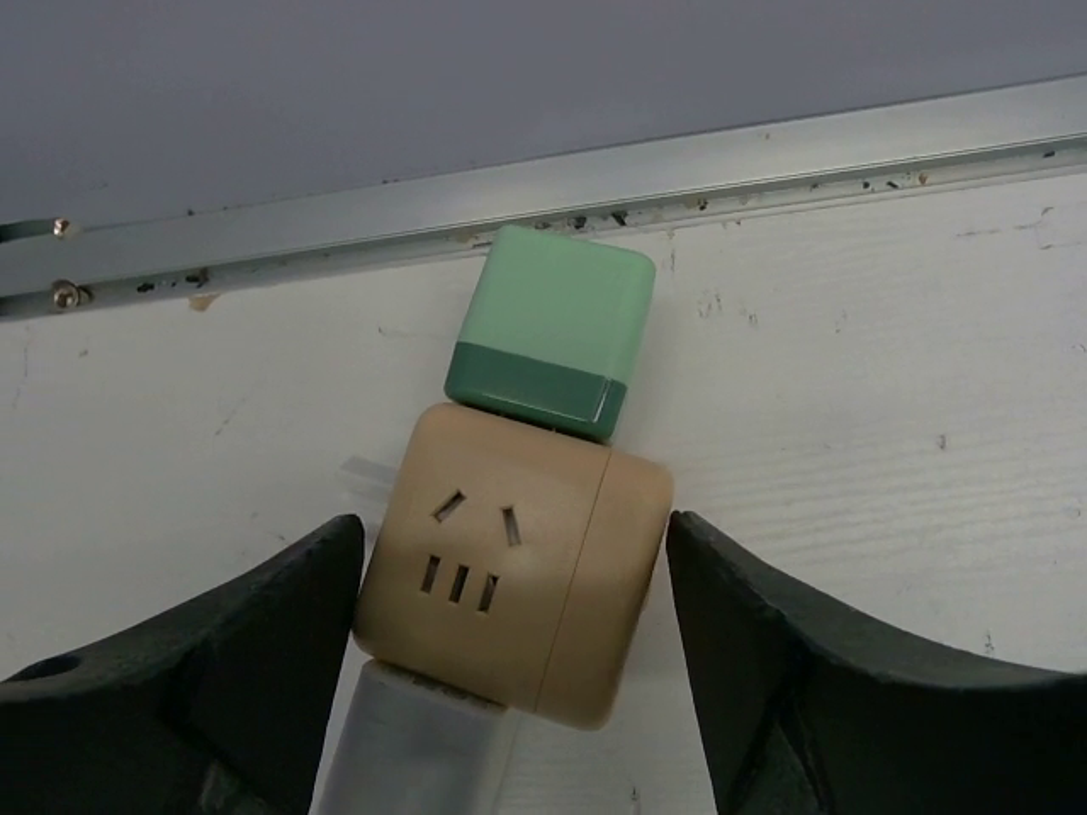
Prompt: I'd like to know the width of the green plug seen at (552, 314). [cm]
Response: 3.9 cm, roughly.

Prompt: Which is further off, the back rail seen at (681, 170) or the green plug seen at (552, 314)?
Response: It would be the back rail.

